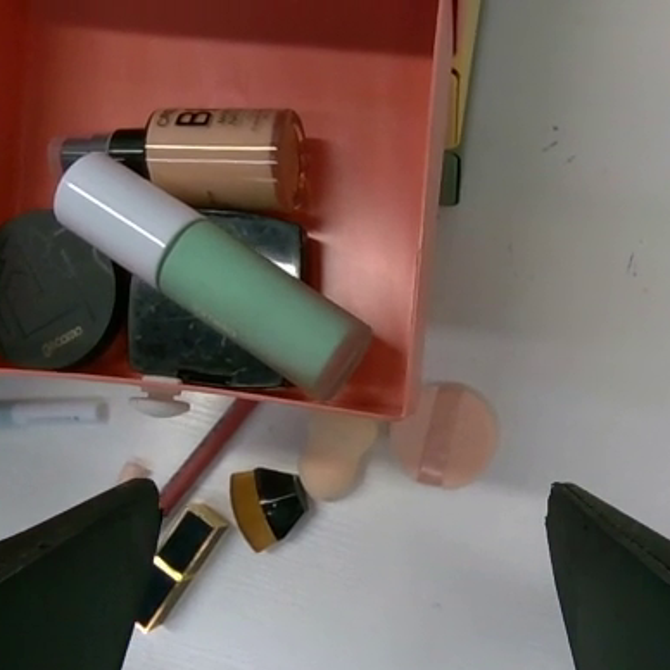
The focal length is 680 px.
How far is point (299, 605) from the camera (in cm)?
39.5
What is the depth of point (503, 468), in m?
0.39
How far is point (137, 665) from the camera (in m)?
0.40
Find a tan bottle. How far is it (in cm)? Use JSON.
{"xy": [235, 159], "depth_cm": 23.7}
